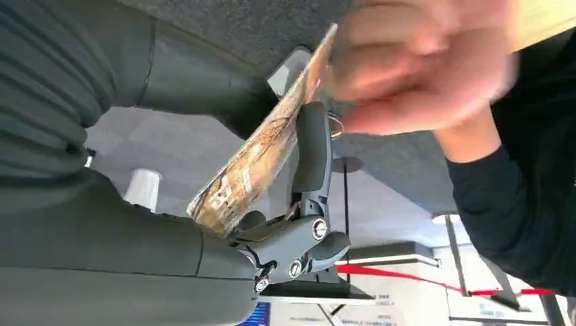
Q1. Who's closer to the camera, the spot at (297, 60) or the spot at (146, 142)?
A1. spot at (297, 60)

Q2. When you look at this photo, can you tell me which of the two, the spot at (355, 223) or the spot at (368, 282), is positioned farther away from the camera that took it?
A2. spot at (368, 282)

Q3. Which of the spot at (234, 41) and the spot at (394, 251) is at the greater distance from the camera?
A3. spot at (394, 251)

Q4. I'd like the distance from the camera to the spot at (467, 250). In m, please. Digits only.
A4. 4.76

